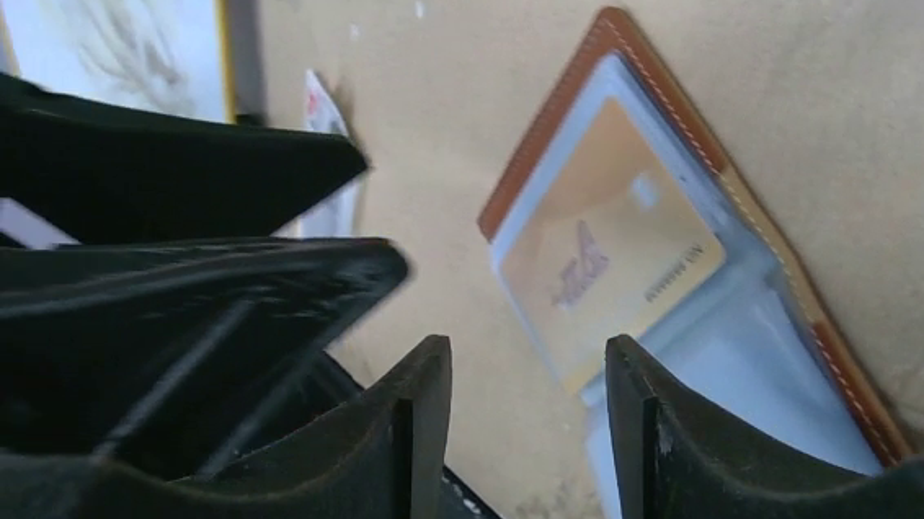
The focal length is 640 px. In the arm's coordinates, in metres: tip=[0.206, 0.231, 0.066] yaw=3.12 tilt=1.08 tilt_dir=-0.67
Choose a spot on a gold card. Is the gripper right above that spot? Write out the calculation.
Gold card: at (614, 245)
Going straight down, the gripper lands at: (659, 309)
Offset right in the image ≈ -0.017 m
Offset up in the image ≈ 0.015 m
Image right, in the arm's axes = (cos(yaw), sin(yaw)) = (cos(3.12), sin(3.12)) = (-1.000, 0.022)
Image up, in the arm's axes = (-sin(yaw), cos(yaw)) = (-0.022, -1.000)
Move = offset right × image right + offset up × image up = -0.017 × (-1.000, 0.022) + 0.015 × (-0.022, -1.000) = (0.017, -0.015) m
Target = tip + move = (0.206, 0.231) + (0.017, -0.015) = (0.223, 0.216) m
Length of the move = √(0.017² + (-0.015)²) = 0.023 m
Lined up (within 0.02 m)? 0.023 ≥ 0.02, so no
